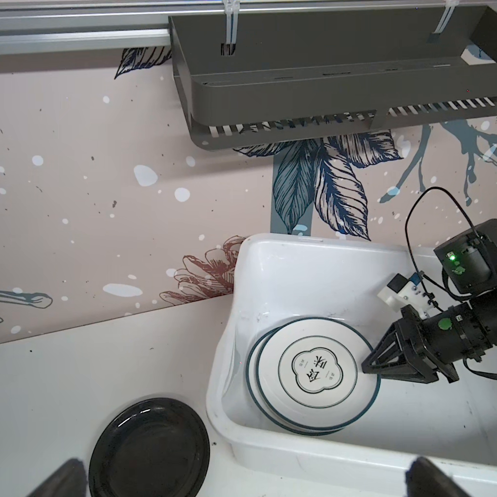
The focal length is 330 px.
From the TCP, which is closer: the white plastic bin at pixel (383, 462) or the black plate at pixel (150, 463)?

The white plastic bin.

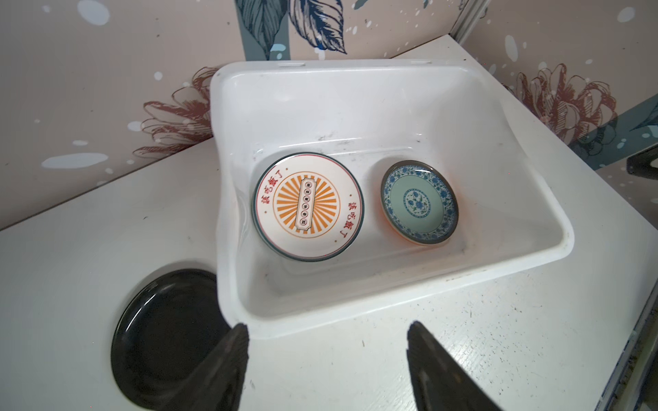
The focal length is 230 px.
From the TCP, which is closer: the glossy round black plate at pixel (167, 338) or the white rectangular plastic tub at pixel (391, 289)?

The white rectangular plastic tub.

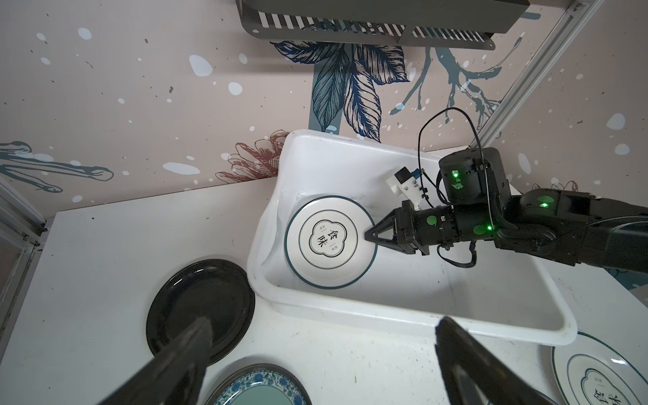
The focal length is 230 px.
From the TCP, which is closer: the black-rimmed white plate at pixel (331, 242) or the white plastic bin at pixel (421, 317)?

The white plastic bin.

